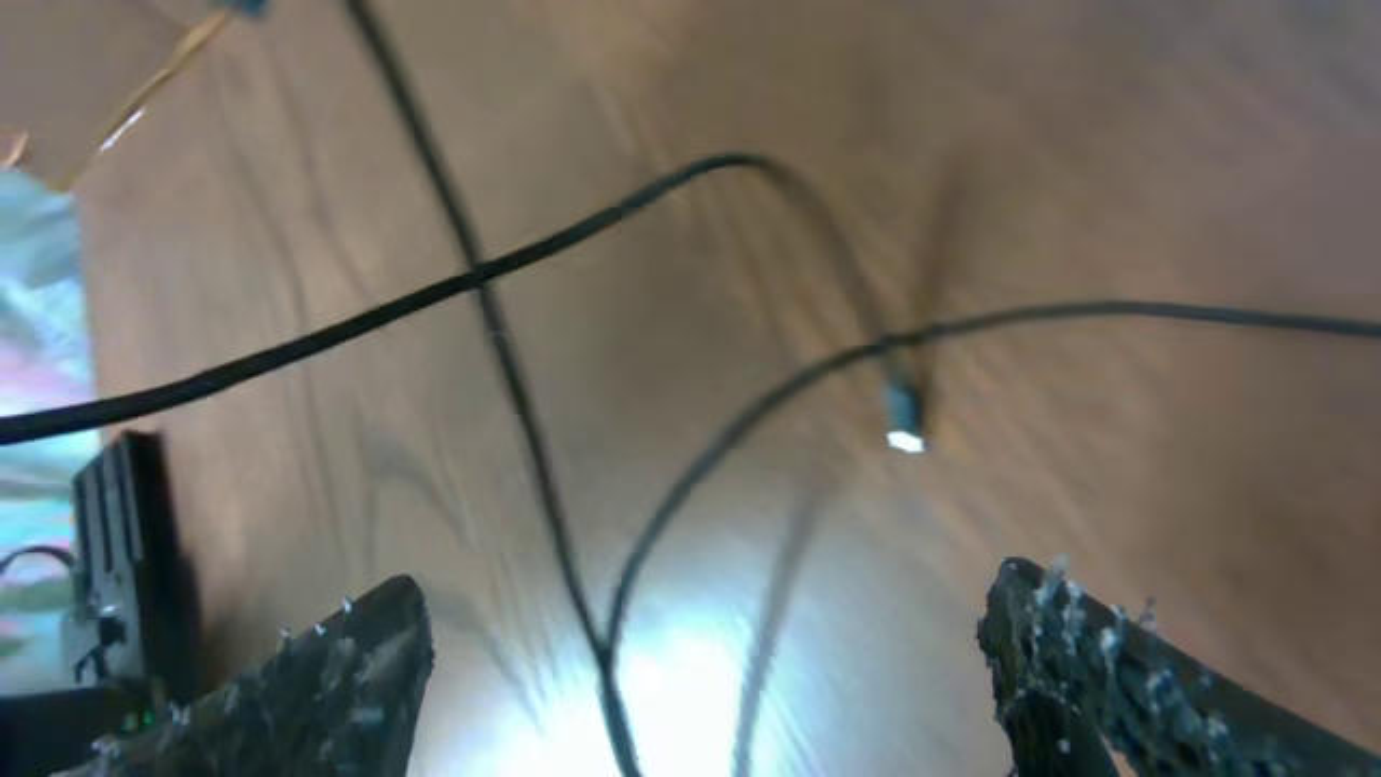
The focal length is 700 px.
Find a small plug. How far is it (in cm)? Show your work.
Pixel: (903, 402)
Edge pixels: (903, 384), (906, 451)
Size in pixels = √((906 − 903)² + (451 − 384)²) = 67 px
True size ≈ 2.7 cm
Depth = focal length × true size / size in pixels = 700 × 2.7 / 67 = 28.2 cm
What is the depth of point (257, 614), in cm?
40.5
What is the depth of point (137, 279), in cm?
57.1
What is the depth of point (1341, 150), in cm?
24.7
